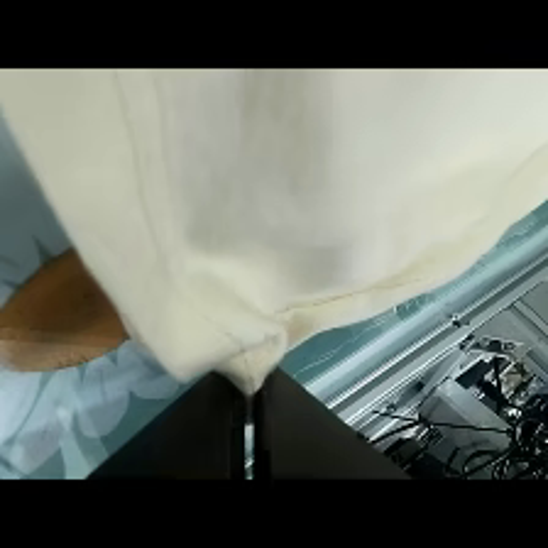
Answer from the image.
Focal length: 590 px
distance from camera to the spot at pixel <536, 355> in inches? Digits only.
=> 14.8
From the spot at pixel <536, 355>, how far is the spot at pixel <541, 346> in inches? Digits only.
=> 0.3
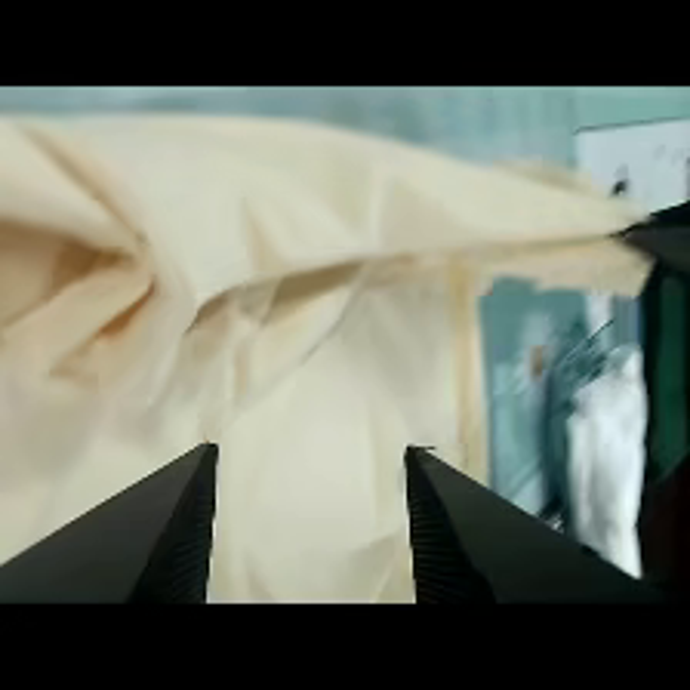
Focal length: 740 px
distance from camera to the spot at pixel <133, 130> in inches? Digits only.
=> 13.8
From the spot at pixel <306, 515>, how far is the spot at pixel <133, 130> in inches? Digits only.
=> 10.2
